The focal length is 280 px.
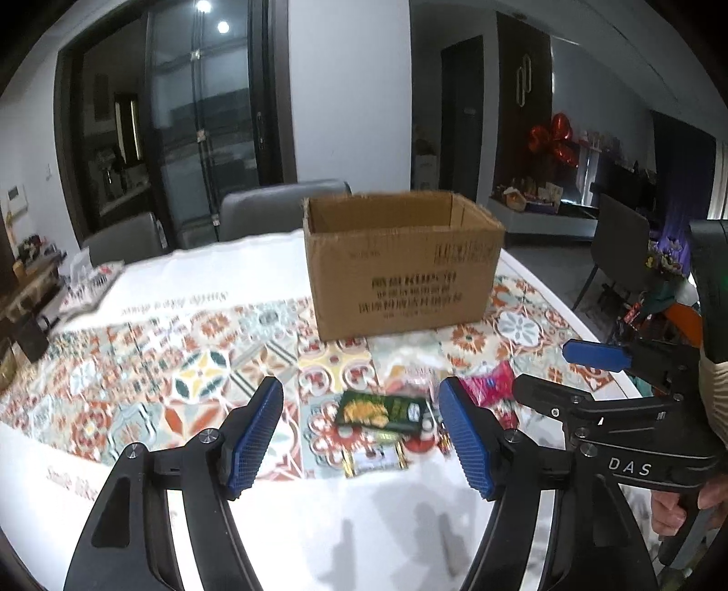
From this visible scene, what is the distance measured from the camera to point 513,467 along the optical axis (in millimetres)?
61

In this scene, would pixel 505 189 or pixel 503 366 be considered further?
pixel 505 189

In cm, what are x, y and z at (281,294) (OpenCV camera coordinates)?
(-13.2, -2.5, 45.6)

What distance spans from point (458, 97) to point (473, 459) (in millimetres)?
3486

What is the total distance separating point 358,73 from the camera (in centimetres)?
98.0

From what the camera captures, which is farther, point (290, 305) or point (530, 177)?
point (530, 177)

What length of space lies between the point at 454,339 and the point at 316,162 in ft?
3.99

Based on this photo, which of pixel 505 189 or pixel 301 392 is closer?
pixel 301 392

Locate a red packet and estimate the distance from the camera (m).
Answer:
(489, 387), 0.268 m

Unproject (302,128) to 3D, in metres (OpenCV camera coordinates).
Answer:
(-0.279, -0.864, 1.115)

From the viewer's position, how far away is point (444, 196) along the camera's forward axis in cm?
39.8

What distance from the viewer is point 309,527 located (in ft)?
0.60

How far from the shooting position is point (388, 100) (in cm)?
109.0

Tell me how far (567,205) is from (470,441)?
126.67 inches

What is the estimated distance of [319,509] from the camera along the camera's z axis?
196 mm

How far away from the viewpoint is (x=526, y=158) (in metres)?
2.01

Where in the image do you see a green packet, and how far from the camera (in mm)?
(382, 411), 260 mm

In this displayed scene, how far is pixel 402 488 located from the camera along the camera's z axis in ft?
0.69

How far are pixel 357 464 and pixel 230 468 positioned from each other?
196 mm

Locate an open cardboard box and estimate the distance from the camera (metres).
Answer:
[403,268], 0.302 metres
